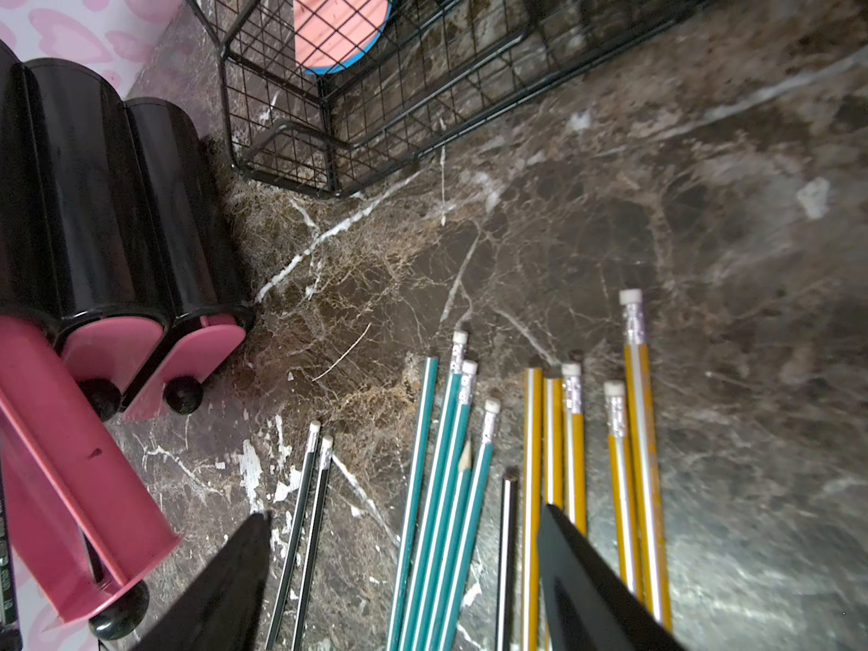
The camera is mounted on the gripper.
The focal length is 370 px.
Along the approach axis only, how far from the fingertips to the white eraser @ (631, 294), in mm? 67 millimetres
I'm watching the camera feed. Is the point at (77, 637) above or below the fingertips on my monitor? below
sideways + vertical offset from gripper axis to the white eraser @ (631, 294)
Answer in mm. 88 millimetres right and 36 millimetres up
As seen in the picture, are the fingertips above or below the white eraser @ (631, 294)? below
